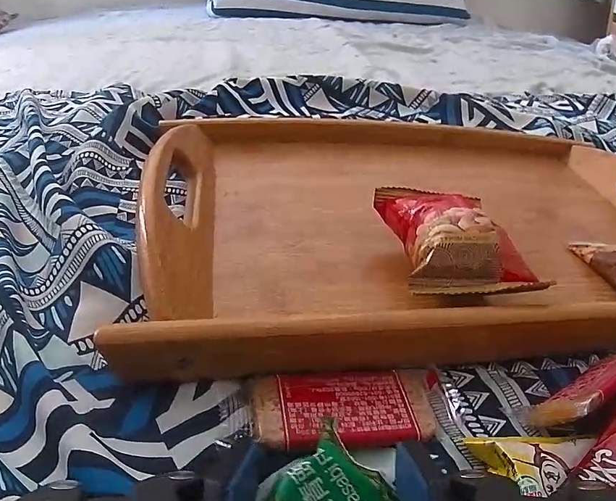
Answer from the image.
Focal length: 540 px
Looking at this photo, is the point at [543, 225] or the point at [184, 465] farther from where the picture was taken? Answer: The point at [543, 225]
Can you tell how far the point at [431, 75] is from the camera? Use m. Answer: 0.724 meters
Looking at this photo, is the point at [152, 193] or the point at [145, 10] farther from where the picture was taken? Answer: The point at [145, 10]
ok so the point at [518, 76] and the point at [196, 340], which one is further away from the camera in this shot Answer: The point at [518, 76]
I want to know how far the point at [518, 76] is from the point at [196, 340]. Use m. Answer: 0.798 meters
